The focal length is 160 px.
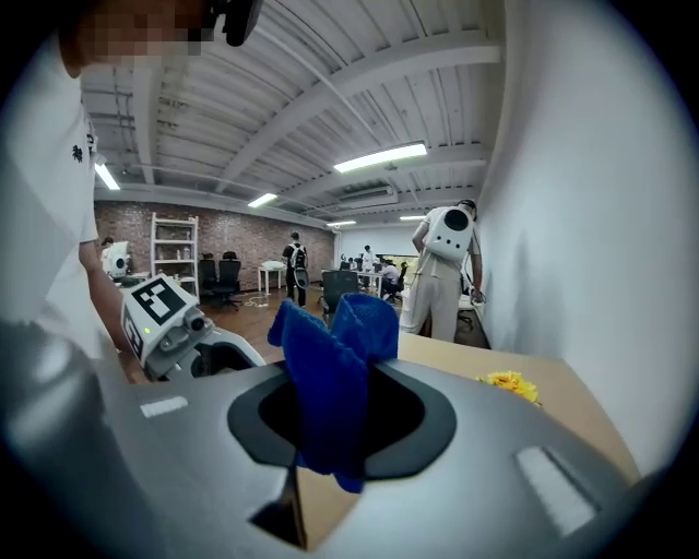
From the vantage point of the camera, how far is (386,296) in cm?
389.8

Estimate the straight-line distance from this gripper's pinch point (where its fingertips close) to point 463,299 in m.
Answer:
2.035

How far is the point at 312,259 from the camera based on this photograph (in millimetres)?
5488

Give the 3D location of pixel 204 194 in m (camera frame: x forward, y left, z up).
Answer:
(2.890, 3.396, 1.847)

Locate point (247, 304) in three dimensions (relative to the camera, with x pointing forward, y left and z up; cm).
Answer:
(330.6, 229.1, -67.6)

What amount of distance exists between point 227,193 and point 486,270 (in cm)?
583.4

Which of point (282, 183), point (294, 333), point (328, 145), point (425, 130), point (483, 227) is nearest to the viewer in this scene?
point (294, 333)

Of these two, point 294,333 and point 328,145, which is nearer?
point 294,333

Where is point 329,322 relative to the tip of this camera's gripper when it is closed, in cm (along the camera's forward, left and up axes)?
(152.8, 20.5, -44.5)

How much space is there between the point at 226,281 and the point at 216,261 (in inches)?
44.35

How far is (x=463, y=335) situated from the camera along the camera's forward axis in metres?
2.153

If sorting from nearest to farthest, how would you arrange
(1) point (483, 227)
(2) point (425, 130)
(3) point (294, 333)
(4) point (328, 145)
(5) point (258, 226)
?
(3) point (294, 333), (2) point (425, 130), (4) point (328, 145), (1) point (483, 227), (5) point (258, 226)

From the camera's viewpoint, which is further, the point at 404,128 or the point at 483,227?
the point at 483,227

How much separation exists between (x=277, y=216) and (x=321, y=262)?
2023 mm

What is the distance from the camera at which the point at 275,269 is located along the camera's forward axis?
4480mm

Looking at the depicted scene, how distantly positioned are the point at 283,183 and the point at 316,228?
83.67 inches

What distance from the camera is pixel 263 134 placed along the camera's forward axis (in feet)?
5.310

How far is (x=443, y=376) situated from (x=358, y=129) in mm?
2605

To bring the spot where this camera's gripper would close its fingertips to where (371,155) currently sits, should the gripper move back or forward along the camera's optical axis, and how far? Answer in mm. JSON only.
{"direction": "forward", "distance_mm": 1480}

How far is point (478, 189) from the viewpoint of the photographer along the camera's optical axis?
2.630 meters

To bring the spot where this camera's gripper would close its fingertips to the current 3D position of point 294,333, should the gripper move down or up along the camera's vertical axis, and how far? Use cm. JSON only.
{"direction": "up", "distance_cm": 2.2}

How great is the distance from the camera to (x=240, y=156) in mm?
2027

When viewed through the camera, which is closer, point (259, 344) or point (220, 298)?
point (259, 344)

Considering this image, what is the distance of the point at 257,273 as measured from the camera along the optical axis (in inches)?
177.03

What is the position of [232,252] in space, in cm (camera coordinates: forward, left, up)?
(305.2, 250.1, 44.7)

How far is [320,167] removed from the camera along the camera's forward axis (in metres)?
2.816

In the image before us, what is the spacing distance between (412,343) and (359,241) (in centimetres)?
447.8
